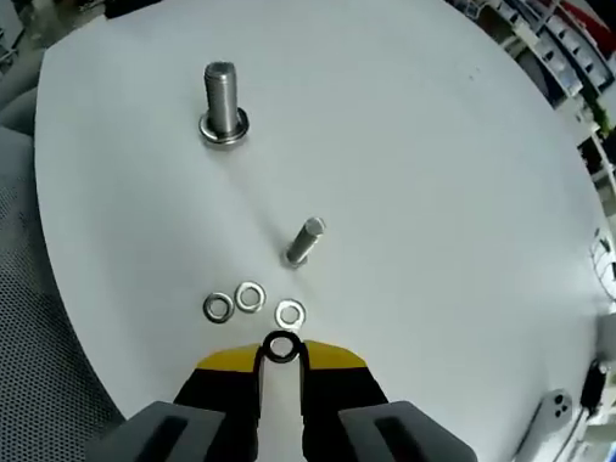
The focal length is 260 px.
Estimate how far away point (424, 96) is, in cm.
23.9
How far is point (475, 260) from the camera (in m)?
0.181
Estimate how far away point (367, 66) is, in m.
0.243
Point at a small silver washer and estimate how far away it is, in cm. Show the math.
Pixel: (248, 286)
Opposite edges: (250, 281), (250, 313)
Apparent size = 313 - 281 = 32 px
Actual size ≈ 2.0 cm
Depth = focal length · actual size / apparent size = 260 · 2.0 / 32 = 16.2 cm
